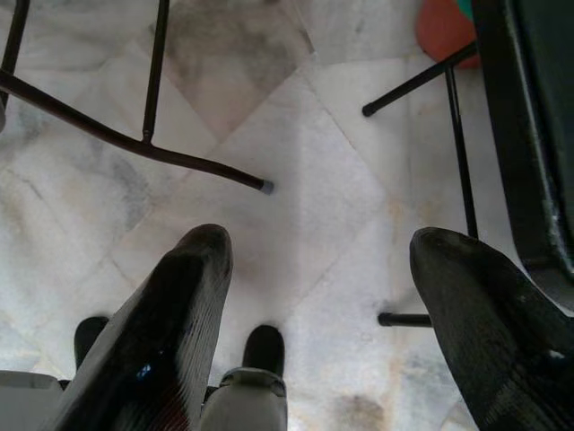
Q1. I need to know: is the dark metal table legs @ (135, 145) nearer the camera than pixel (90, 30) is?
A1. yes

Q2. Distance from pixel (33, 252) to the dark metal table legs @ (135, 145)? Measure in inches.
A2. 12.4

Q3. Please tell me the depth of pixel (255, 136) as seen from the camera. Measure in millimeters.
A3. 725

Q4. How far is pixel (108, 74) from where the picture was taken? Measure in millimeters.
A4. 773

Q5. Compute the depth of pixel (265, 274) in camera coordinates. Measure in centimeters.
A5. 66.1

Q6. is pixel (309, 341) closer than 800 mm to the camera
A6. yes

